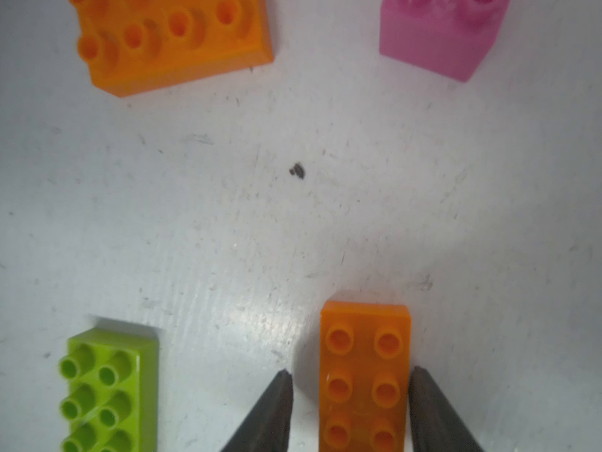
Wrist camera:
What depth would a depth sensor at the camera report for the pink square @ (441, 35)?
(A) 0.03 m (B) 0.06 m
(B) 0.06 m

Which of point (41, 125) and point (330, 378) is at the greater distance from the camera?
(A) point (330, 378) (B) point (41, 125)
(B) point (41, 125)

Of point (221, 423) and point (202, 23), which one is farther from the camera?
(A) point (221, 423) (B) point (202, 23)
(A) point (221, 423)

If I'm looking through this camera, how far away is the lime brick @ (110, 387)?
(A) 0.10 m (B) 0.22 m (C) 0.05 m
(A) 0.10 m

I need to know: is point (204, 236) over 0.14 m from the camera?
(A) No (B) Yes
(A) No

